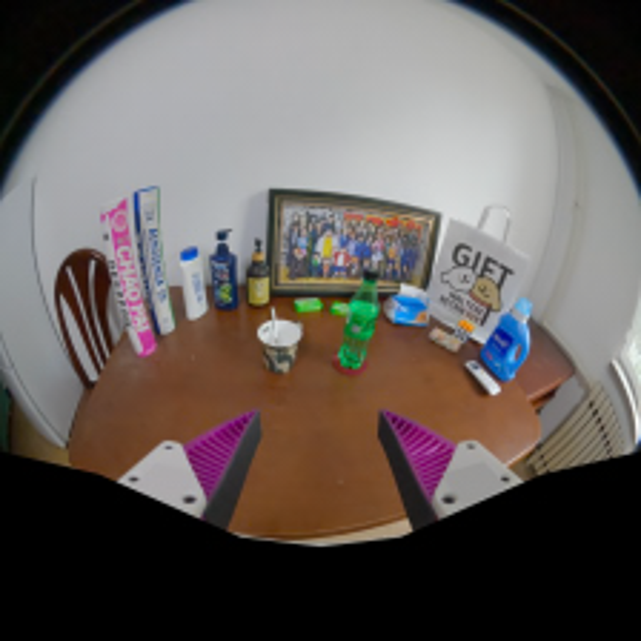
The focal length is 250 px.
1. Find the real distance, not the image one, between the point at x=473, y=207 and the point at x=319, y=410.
distance from the point at x=473, y=207 to the point at x=319, y=410 is roughly 101.8 centimetres
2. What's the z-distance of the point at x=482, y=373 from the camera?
The point at x=482, y=373 lies at roughly 59.8 centimetres from the camera.
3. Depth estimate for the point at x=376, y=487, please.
The point at x=376, y=487 is at a depth of 35.4 centimetres.
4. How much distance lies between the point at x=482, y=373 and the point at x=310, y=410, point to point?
A straight line from the point at x=482, y=373 to the point at x=310, y=410 would be 49.7 centimetres long.
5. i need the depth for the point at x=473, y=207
Measured from the camera, the point at x=473, y=207 is 85.7 centimetres away.
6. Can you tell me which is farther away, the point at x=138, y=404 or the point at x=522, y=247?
Between the point at x=522, y=247 and the point at x=138, y=404, the one that lies farther from the camera is the point at x=522, y=247.
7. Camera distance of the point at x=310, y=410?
As far as I can tell, the point at x=310, y=410 is 48.6 centimetres from the camera.
